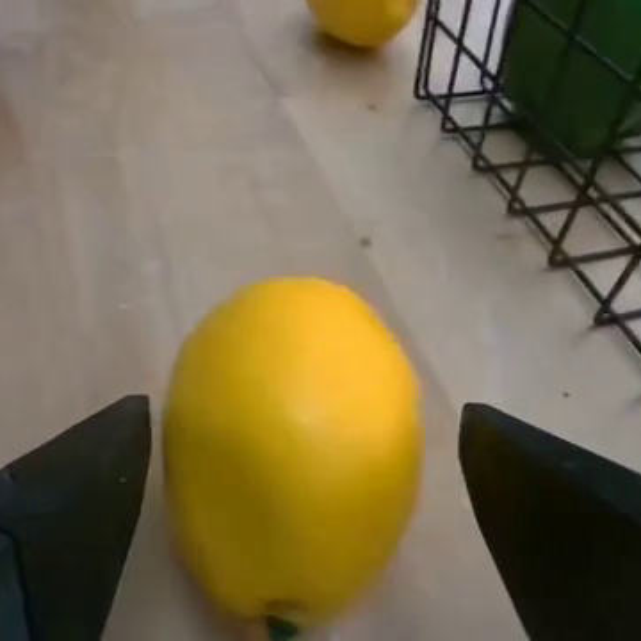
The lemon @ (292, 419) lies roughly 2 cm from the fingertips.
